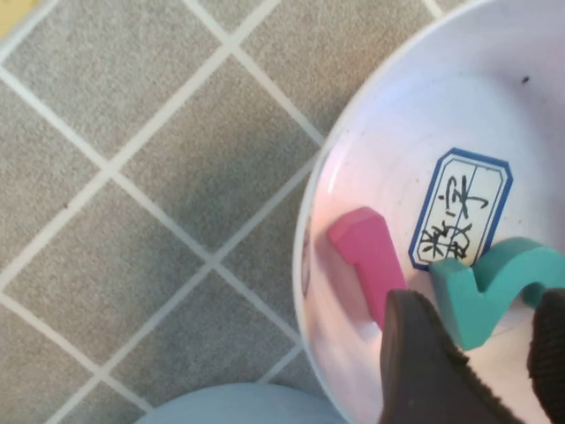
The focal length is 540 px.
From the camera, how far is point (296, 182)? (in cm)
Answer:
15.6 centimeters
Find the distance between point (543, 325) and the camera. (in cm)
Answer:
11.6 centimeters
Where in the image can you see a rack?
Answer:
no rack in this image
